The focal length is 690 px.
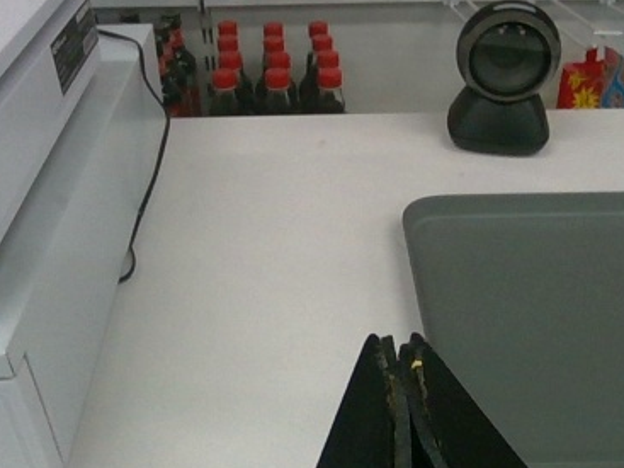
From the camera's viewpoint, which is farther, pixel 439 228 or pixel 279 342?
pixel 439 228

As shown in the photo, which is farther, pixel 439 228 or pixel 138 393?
pixel 439 228

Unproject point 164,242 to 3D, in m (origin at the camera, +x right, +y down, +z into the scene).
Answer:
(-0.113, 0.006, 0.531)

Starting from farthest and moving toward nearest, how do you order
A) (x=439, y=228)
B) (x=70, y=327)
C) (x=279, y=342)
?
(x=439, y=228)
(x=279, y=342)
(x=70, y=327)

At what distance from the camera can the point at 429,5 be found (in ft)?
3.551

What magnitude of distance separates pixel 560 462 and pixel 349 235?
23.5 centimetres

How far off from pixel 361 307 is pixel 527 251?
0.456 ft

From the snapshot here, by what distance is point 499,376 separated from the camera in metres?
0.411

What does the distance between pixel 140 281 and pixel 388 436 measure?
0.435 meters

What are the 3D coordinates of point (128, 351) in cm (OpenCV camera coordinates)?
(-11.4, 7.3, 43.6)

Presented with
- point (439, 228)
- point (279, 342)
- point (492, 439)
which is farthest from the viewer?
point (439, 228)

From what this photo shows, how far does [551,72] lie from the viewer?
1.993 ft

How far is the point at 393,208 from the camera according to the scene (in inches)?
22.37

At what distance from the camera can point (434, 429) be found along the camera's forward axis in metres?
0.079

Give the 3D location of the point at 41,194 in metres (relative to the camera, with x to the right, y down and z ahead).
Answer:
(-0.147, -0.022, 0.379)

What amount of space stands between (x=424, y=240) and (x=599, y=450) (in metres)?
0.201

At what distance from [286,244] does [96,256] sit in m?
0.157

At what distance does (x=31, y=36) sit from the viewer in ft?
1.196

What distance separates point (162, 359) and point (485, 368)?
0.648 ft

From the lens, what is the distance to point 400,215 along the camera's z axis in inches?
22.10

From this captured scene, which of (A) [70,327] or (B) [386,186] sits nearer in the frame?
(A) [70,327]

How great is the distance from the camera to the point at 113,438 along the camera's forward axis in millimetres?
380

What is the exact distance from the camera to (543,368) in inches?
16.38
